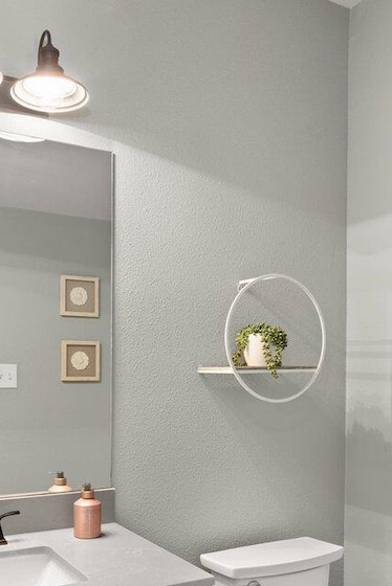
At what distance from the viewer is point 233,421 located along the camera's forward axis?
220 cm

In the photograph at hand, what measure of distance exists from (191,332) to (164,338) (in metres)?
0.11

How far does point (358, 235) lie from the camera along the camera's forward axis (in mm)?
2540

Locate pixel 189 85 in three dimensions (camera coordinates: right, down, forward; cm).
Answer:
(-3, -68, 224)

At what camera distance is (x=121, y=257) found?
2.02 m

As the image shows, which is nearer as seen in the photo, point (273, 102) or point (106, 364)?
point (106, 364)

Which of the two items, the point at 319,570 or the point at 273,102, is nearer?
the point at 319,570

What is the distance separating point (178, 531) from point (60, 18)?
162 cm

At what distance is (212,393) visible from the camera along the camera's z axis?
2.16m

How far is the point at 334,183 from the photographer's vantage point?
258 cm

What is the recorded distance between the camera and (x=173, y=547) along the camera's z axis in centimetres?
201

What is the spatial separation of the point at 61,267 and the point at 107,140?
0.43 m

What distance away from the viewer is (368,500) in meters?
2.36

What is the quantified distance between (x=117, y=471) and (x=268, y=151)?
126 cm

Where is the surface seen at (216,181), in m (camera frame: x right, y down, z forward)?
(0.07, -0.37, 2.26)

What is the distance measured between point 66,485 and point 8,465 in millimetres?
183

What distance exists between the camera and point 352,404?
248 cm

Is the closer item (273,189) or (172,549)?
(172,549)

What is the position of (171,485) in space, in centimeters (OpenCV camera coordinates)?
(-8, 63, 203)

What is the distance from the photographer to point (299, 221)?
2.46 m

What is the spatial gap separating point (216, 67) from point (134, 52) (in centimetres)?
32
